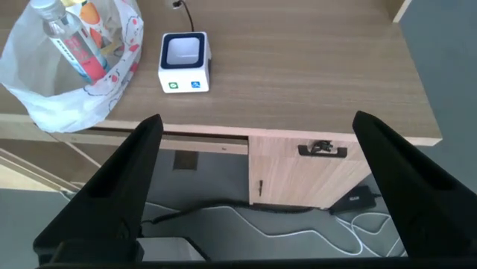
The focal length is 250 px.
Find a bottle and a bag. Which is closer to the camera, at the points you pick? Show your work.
Bottle: pixel (63, 28), depth ≈ 37.7 cm
Bag: pixel (68, 104), depth ≈ 42.0 cm
Compare the depths: 37.7 < 42.0
Answer: bottle
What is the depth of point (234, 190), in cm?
113.1
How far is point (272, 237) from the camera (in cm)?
103.0
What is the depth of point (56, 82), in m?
0.52
